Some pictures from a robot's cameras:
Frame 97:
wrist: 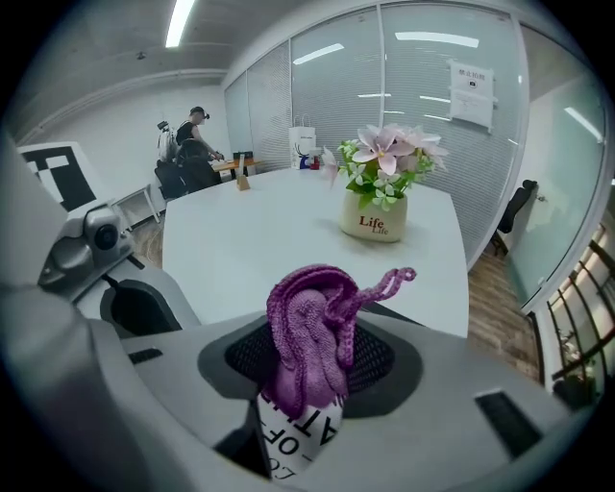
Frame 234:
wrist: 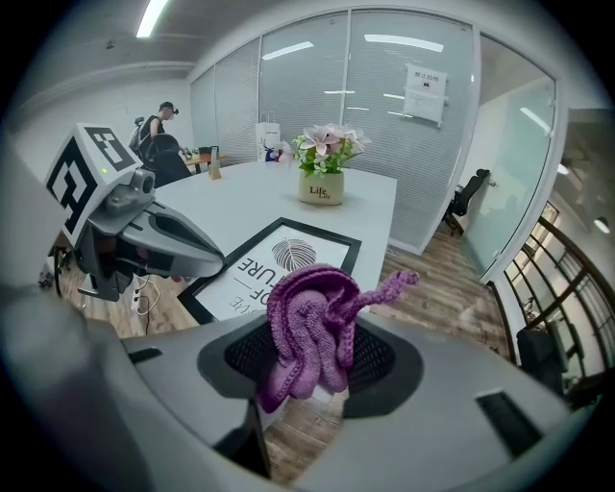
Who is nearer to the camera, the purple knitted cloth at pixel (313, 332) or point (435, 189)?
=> That's the purple knitted cloth at pixel (313, 332).
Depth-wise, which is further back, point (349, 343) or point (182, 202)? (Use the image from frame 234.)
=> I'd go with point (182, 202).
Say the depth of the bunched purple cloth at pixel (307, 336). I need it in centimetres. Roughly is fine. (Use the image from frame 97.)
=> 7 centimetres, roughly.
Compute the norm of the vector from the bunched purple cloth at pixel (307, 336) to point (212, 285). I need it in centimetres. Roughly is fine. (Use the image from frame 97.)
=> Around 16 centimetres.
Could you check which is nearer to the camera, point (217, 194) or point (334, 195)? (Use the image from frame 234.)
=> Point (334, 195) is closer to the camera.
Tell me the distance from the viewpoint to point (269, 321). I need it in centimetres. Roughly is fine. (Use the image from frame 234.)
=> The camera is 8 centimetres from point (269, 321).
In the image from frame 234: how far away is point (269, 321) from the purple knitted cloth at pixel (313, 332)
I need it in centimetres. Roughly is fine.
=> Somewhere around 3 centimetres.
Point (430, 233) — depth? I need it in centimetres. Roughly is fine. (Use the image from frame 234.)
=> Maybe 122 centimetres.
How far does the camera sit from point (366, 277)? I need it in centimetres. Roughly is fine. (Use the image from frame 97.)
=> 18 centimetres, roughly.
